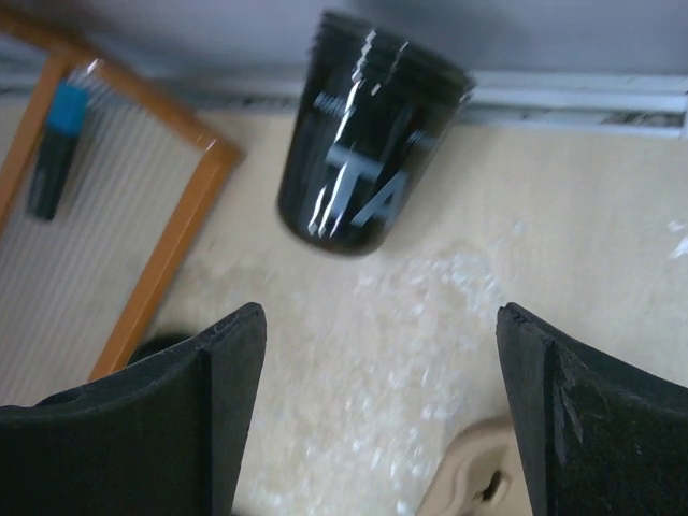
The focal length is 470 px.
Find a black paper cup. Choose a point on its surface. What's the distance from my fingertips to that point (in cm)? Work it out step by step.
Where the fingertips would meet: pixel (380, 313), depth ≈ 15.0 cm
Black paper cup: pixel (385, 96), depth ≈ 21.0 cm
Ahead = object depth - fingertip depth = 21.0 - 15.0 = 6.0 cm
Right of the fingertips ≈ 0.1 cm
Down from the fingertips ≈ -9.1 cm
Straight-line distance = √(ahead² + right² + down²) = √(6.0² + 0.1² + (-9.1)²) = 10.9 cm
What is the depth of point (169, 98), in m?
0.308
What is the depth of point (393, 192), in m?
0.238
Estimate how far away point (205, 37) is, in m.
0.330
